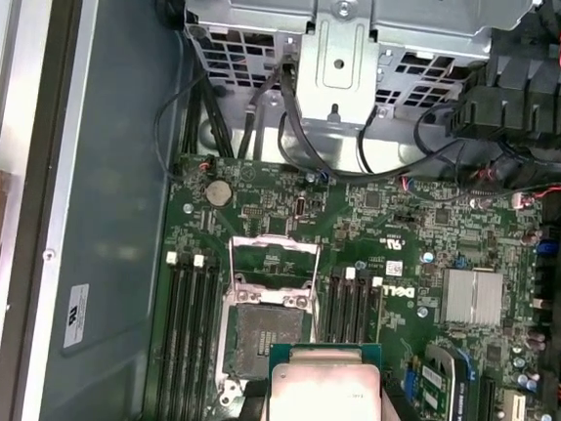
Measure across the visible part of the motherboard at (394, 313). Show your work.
True size ≈ 30.1 cm
Edges: (156, 294), (530, 324)
Size in the image = sqrt((530 - 156)^2 + (324 - 294)^2) = 375 px
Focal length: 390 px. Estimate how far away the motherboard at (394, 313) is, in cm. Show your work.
Distance = focal length * true size / size in the image = 390 * 30.1 / 375 = 31.3 cm
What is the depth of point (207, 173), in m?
0.31
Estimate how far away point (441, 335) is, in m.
0.31
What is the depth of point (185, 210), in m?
0.31
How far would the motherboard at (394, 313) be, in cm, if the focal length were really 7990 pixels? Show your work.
Distance = focal length * true size / size in the image = 7990 * 30.1 / 375 = 641.3 cm
